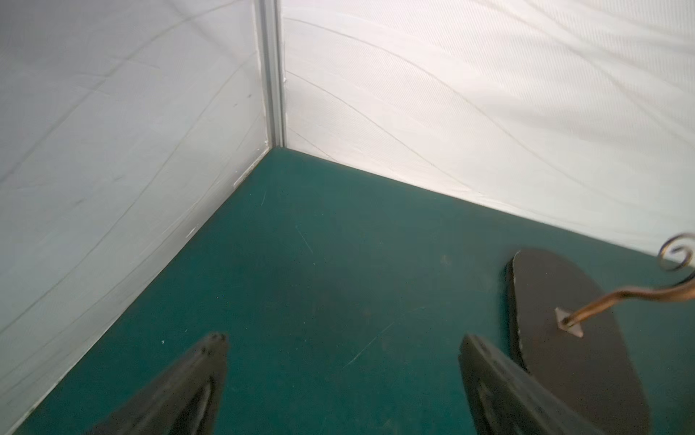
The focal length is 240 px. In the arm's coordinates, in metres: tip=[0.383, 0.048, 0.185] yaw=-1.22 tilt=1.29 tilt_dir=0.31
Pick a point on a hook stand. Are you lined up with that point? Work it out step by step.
Hook stand: at (564, 324)
Where the gripper would land, going straight down: (322, 428)
Gap right in the picture ≈ 0.272 m
Gap up in the picture ≈ 0.086 m
Picture right, in the arm's axes = (cos(yaw), sin(yaw)) = (cos(-1.22), sin(-1.22)) = (0.344, -0.939)
Picture up, in the arm's axes = (-sin(yaw), cos(yaw)) = (0.939, 0.344)
Move = gap right × picture right + gap up × picture up = 0.272 × (0.344, -0.939) + 0.086 × (0.939, 0.344) = (0.174, -0.226) m
Target = tip + move = (0.383, 0.048) + (0.174, -0.226) = (0.557, -0.178) m
Distance to move = √(0.174² + (-0.226)²) = 0.285 m
Lined up (within 0.02 m)? 0.285 ≥ 0.02, so no
